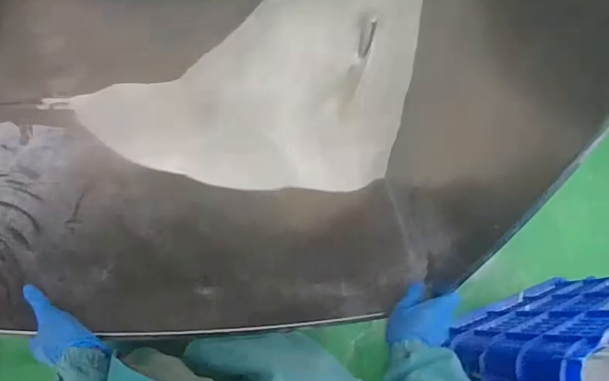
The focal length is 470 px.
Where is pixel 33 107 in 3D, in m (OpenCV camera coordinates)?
(-0.458, -0.135, 0.696)

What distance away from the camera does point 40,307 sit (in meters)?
0.504

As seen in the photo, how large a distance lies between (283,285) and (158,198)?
21.8 centimetres

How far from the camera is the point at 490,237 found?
56.1cm

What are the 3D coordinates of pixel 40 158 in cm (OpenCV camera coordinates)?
(-39.8, -4.3, 63.3)

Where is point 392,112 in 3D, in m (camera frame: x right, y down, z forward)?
(0.135, -0.117, 0.703)

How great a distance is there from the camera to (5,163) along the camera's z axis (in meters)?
0.610

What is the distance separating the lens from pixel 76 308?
1.698ft

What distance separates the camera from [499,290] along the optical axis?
1.132 meters

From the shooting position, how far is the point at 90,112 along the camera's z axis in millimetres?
716

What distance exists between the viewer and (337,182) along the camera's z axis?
743 mm

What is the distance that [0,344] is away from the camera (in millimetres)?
670

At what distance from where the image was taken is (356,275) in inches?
25.51
